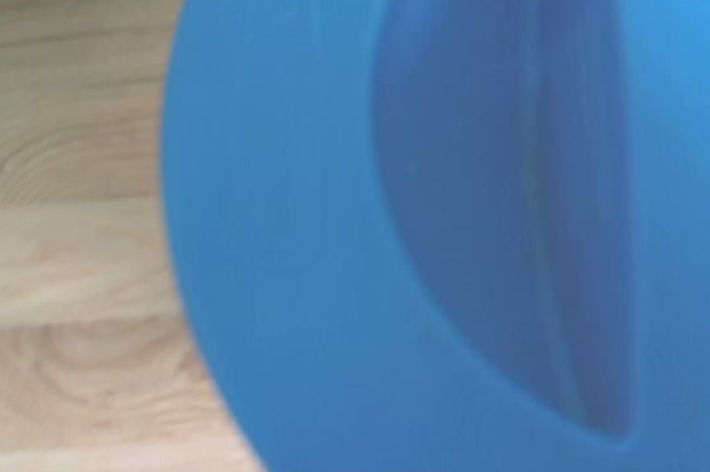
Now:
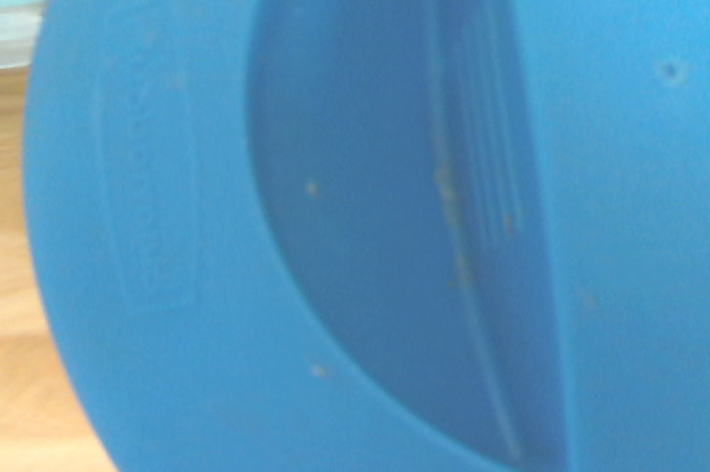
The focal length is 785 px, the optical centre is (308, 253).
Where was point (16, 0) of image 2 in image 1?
out of view
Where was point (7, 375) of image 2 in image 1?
out of view
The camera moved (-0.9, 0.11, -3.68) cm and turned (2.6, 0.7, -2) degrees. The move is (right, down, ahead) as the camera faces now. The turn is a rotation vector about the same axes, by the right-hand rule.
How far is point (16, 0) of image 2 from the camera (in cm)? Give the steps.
Same point in image 1: out of view, so can't triangulate
Depth ~ 34.1 cm
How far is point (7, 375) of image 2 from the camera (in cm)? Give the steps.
Same point in image 1: out of view, so can't triangulate
Depth ~ 36.2 cm
